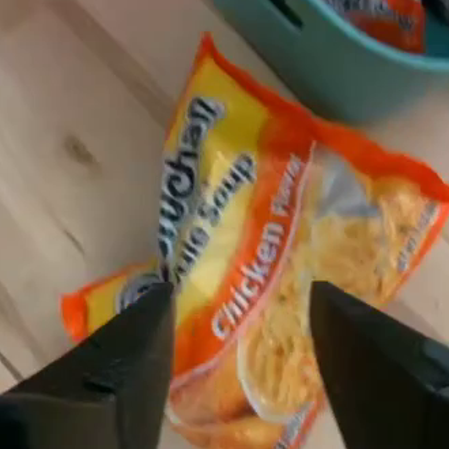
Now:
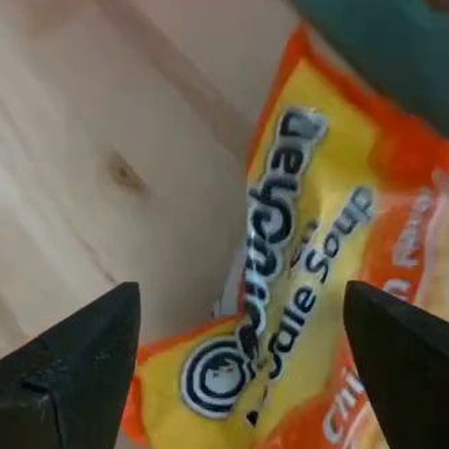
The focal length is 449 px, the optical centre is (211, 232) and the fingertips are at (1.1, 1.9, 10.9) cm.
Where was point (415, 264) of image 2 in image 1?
[288, 212]
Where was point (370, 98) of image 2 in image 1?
[262, 88]
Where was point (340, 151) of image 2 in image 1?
[231, 129]
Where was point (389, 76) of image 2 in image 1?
[286, 69]
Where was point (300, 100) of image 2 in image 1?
[204, 90]
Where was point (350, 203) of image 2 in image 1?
[234, 167]
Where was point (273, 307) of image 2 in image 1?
[178, 243]
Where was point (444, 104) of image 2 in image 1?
[323, 91]
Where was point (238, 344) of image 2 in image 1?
[158, 276]
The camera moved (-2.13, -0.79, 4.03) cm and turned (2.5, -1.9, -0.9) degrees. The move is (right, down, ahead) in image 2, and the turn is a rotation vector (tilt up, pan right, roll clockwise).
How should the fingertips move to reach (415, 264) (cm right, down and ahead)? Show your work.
In image 1: (288, 212)
Lens distortion: small
Without the rotation = (288, 212) rotated by (-2.5, 1.9, 0.9) degrees = (303, 233)
Disparity in x = 303 - 415 = -112 px
Pixels from centre = 303 - 211 = 92 px
Depth = (focal length * move right - pixels from centre * move ahead) / disparity = (449 * (-2.13) - 92 * 4.03) / (-112) = (-956.37 - 370.76) / (-112) = -1327.13 / (-112) = 11.8 cm
Right of the camera = (x - centre x) * depth / focal length = (415 - 211) * 11.8 / 449 = 5.4 cm
Down from the camera = (y - centre y) * depth / focal length = (264 - 232) * 11.8 / 449 = 0.8 cm
Offset = (right, down, depth) - fingertips = (5.4, 0.8, 11.8) - (1.1, 1.9, 10.9) = (4.3, -1.1, 0.9) cm
Would the fingertips close on that exact spot? maybe
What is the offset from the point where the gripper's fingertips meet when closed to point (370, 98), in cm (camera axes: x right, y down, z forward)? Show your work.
In image 1: (262, 88)
Lens distortion: small
Without the rotation = (262, 88) rotated by (-2.5, 1.9, 0.9) degrees = (278, 110)
Disparity in x = 278 - 370 = -92 px
Pixels from centre = 278 - 211 = 67 px
Depth = (focal length * move right - pixels from centre * move ahead) / disparity = (449 * (-2.13) - 67 * 4.03) / (-92) = (-956.37 - 270.01) / (-92) = -1226.38 / (-92) = 13.3 cm
Right of the camera = (x - centre x) * depth / focal length = (370 - 211) * 13.3 / 449 = 4.7 cm
Down from the camera = (y - centre y) * depth / focal length = (98 - 232) * 13.3 / 449 = -4.0 cm
Offset = (right, down, depth) - fingertips = (4.7, -4.0, 13.3) - (1.1, 1.9, 10.9) = (3.6, -5.9, 2.4) cm
Would the fingertips close on that exact spot? no
